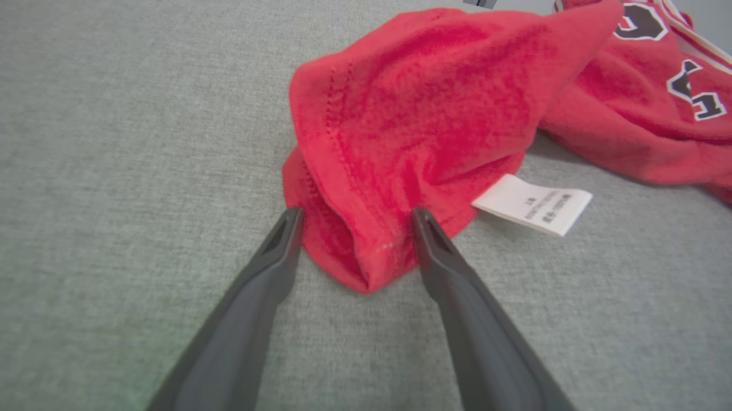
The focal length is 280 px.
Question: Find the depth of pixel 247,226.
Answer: Close to 9.6 cm.

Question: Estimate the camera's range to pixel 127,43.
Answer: 13.7 cm from the camera.

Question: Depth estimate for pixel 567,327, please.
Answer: I'd say 9.6 cm.

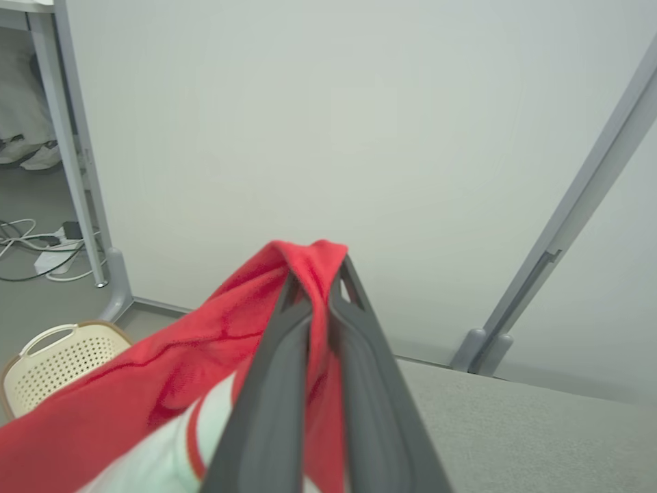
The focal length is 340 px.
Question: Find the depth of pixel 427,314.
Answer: Close to 84.2 cm.

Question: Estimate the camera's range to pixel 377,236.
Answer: 72.9 cm from the camera.

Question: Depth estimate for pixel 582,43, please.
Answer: I'd say 48.0 cm.

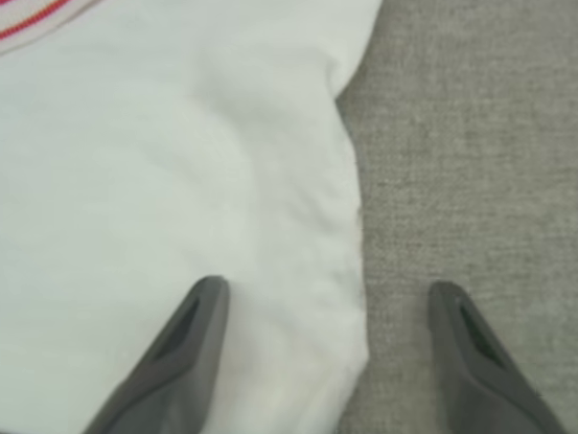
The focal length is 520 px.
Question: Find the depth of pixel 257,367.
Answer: Close to 8.9 cm.

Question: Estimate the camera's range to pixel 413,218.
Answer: 10.1 cm from the camera.

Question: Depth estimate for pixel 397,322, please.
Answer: I'd say 9.2 cm.

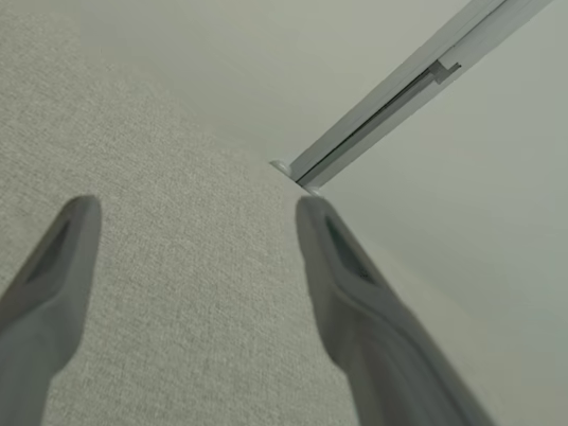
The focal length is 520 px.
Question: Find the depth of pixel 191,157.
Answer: Close to 35.9 cm.

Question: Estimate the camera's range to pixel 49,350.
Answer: 7.6 cm from the camera.

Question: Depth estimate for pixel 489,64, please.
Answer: I'd say 69.3 cm.

